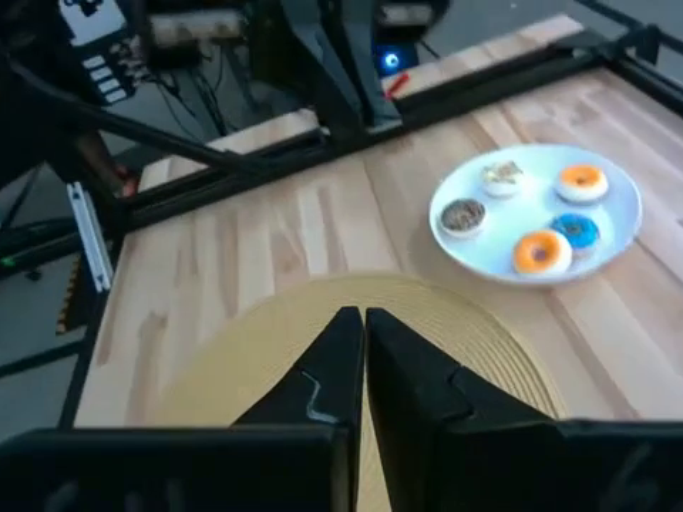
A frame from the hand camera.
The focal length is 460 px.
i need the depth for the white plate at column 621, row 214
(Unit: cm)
44.3 cm
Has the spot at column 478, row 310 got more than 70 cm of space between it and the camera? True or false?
false
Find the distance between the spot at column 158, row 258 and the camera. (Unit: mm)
628 mm
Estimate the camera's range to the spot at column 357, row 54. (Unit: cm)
23.9 cm
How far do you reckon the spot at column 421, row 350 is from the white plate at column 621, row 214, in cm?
44.3 cm
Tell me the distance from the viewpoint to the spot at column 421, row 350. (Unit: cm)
8.2 cm
